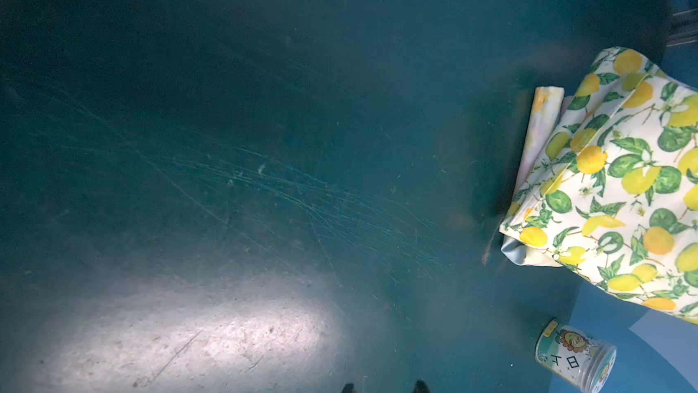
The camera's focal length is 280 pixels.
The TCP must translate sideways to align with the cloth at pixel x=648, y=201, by 22.6 centimeters to the right.
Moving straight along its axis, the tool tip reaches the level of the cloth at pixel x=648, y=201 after 15.6 centimeters.
